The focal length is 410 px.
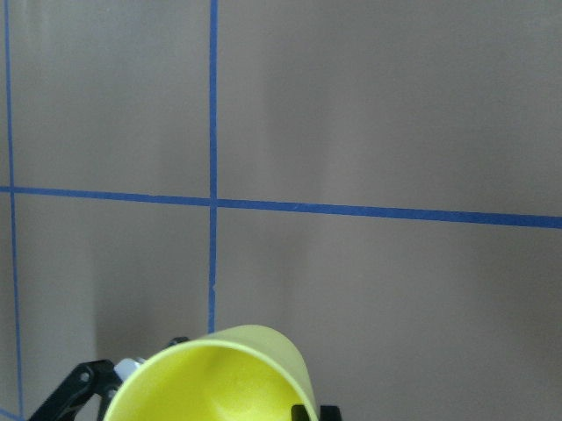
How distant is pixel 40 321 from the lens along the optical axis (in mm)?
657

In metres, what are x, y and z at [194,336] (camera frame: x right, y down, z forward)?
(-0.111, 0.163, 0.519)

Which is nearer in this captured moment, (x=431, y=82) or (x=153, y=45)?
(x=431, y=82)

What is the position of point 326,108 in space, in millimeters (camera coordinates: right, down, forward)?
(47, -105, 422)

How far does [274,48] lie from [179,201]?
0.217m

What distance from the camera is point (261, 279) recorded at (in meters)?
0.470

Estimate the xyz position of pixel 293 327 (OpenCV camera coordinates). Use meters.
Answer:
(0.014, 0.134, 0.456)

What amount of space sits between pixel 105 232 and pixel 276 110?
0.311 m

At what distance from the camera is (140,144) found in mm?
536

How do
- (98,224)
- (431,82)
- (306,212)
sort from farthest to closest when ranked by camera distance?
(98,224)
(306,212)
(431,82)

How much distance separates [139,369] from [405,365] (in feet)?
1.001

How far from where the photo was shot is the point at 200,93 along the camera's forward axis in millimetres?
489

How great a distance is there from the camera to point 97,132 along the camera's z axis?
0.568m

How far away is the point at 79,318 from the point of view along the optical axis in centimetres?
61.4

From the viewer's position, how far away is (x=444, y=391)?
39.2 centimetres

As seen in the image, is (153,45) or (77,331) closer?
(153,45)

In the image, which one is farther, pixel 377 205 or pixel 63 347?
pixel 63 347

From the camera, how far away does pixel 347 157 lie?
1.366 feet

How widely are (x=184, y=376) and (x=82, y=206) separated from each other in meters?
0.466

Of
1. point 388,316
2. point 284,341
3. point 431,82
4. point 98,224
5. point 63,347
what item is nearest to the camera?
point 284,341

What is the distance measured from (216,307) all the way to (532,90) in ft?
1.314

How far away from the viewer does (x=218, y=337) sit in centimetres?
20.2

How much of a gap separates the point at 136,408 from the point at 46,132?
0.559m
